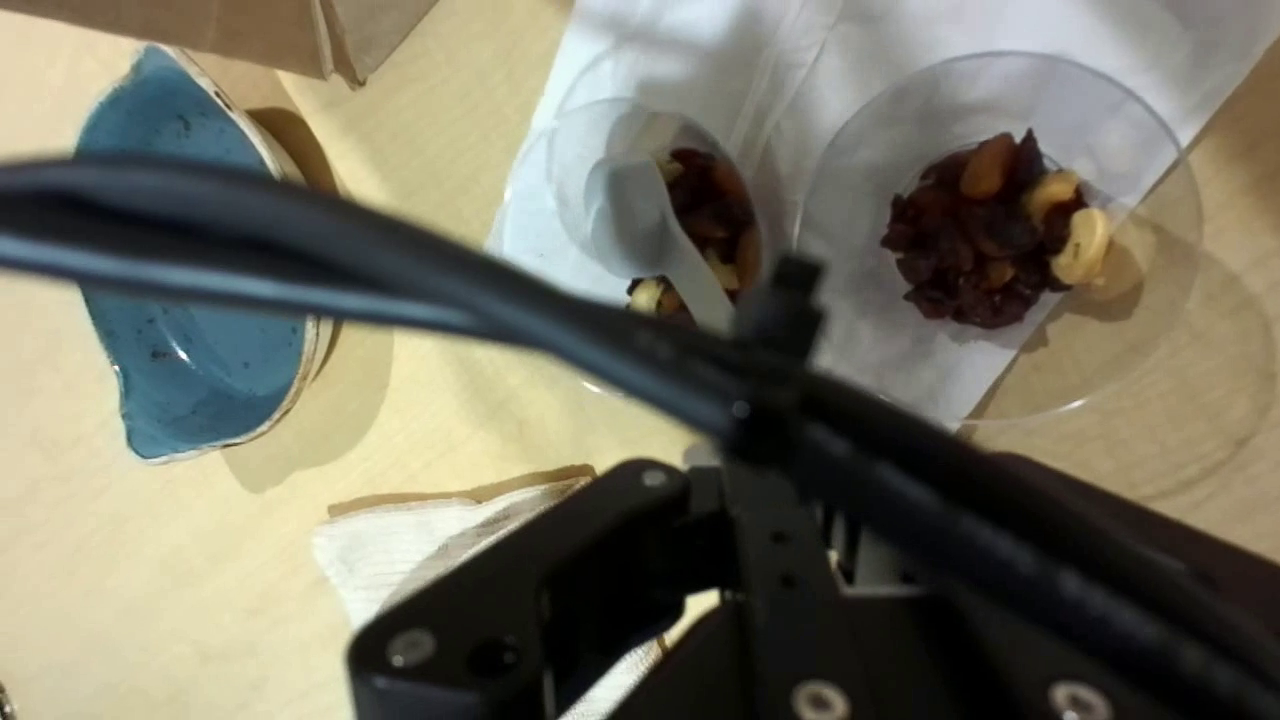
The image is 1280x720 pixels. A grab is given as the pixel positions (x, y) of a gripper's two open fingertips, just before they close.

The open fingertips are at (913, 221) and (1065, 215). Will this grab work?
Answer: No

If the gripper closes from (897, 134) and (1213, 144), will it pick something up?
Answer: No

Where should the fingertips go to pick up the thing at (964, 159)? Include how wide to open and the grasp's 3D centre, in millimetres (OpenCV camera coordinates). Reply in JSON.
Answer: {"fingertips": [[851, 222], [1144, 246]], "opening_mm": 83, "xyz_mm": [106, -40, 227]}

